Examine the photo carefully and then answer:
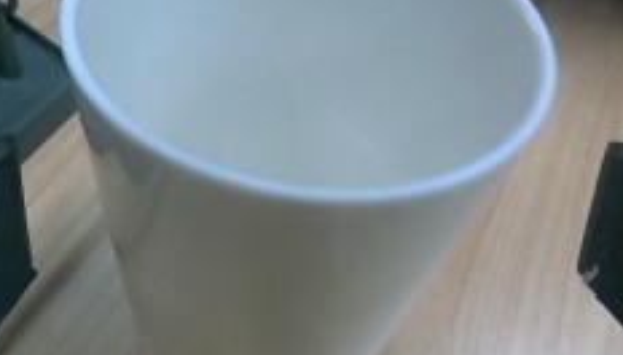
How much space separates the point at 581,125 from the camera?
24.1cm

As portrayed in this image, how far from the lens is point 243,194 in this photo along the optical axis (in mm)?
73

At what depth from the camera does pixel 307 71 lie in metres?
0.140

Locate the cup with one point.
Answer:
(310, 143)

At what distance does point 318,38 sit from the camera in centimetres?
13.6

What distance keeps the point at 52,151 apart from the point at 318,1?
4.47 inches

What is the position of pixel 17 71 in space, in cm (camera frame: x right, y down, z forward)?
(-9.7, -3.5, 18.2)

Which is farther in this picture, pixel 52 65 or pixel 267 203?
pixel 52 65

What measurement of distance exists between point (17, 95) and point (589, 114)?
21.8 cm

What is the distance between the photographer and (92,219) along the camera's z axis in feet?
0.587

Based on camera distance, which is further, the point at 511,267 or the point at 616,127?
the point at 616,127

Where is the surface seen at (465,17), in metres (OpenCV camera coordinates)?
(0.030, -0.031, 0.116)

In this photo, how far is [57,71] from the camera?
19.1cm

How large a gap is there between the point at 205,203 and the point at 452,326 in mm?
122

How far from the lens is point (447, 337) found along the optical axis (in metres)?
0.176

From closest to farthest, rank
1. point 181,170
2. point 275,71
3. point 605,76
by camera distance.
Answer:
point 181,170
point 275,71
point 605,76

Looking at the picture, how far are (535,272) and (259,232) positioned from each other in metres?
0.141

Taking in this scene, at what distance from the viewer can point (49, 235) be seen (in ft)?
0.567
